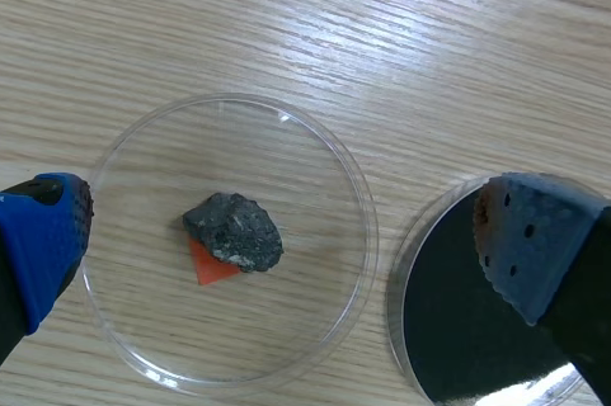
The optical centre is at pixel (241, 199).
What is the camera-relative position of the dark rock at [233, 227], in inches, with the axes x forward, y left, z up?

(6.0, 0.1, -0.3)

